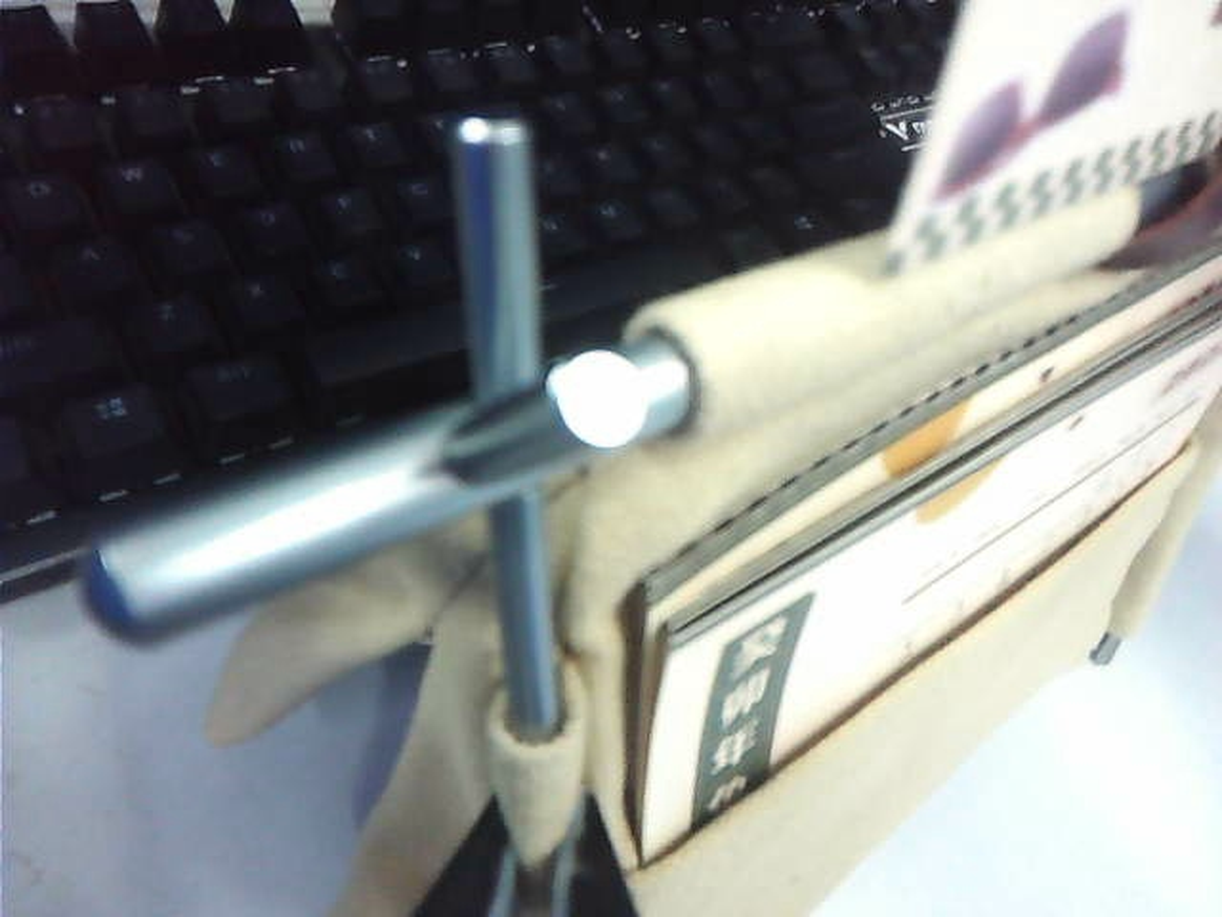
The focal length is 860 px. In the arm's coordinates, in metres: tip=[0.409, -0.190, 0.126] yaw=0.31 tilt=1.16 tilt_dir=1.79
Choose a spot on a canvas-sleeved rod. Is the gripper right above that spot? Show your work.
Canvas-sleeved rod: pixel (501, 384)
Going straight down, the gripper lands at: (542, 808)
Error right in the image ≈ -0.013 m
Error up in the image ≈ 0.020 m
Image right, in the arm's axes = (cos(yaw), sin(yaw)) = (cos(0.31), sin(0.31)) = (0.952, 0.305)
Image up, in the arm's axes = (-sin(yaw), cos(yaw)) = (-0.305, 0.952)
Move = error right × image right + error up × image up = -0.013 × (0.952, 0.305) + 0.020 × (-0.305, 0.952) = (-0.018, 0.015) m
New position = tip + move = (0.409, -0.190) + (-0.018, 0.015) = (0.391, -0.175) m
Length of the move = √((-0.018)² + 0.015²) = 0.023 m
Lined up (within 0.02 m)? 0.023 ≥ 0.02, so no
